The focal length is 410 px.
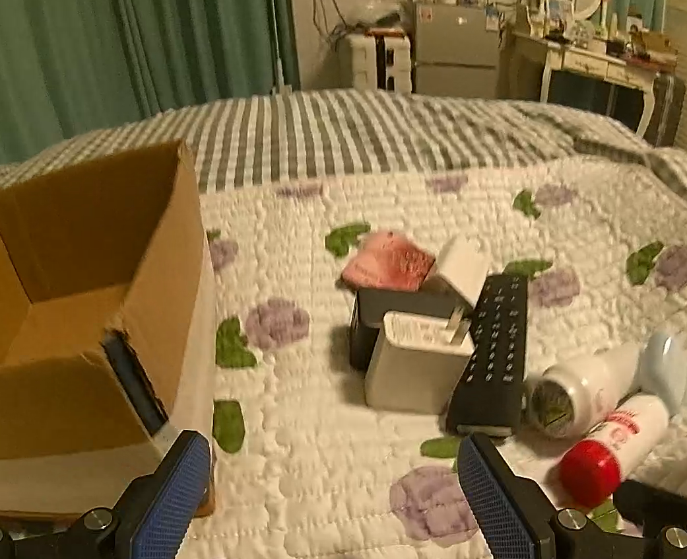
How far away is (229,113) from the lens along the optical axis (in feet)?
1.65

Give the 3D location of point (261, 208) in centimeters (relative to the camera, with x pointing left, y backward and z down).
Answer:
(7.5, -36.8, -6.7)

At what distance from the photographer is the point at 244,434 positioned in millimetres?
199

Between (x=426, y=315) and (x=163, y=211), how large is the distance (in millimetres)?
205

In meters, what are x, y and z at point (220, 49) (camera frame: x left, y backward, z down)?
(0.643, -1.878, -1.265)

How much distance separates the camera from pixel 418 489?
170 mm

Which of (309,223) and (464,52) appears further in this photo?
(464,52)

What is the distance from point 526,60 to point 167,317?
2209mm

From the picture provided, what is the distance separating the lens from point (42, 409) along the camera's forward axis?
0.09 m

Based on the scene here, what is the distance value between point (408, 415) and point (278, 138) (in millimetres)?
341

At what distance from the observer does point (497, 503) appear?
3.23 inches

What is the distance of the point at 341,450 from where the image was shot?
0.19 metres

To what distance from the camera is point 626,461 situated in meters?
0.16

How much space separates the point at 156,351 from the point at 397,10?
6.179ft

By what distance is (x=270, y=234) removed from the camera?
0.34 m

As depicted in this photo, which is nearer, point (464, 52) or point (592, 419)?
point (592, 419)

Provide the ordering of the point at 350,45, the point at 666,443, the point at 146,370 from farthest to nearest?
the point at 350,45, the point at 666,443, the point at 146,370

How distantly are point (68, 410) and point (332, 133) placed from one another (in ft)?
1.35

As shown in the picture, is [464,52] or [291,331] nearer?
[291,331]

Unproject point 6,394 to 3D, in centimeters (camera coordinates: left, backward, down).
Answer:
(10.0, -8.6, 3.0)

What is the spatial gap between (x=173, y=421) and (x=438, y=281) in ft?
0.68

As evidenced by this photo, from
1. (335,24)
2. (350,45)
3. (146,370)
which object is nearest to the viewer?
(146,370)

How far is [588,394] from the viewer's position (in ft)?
0.59
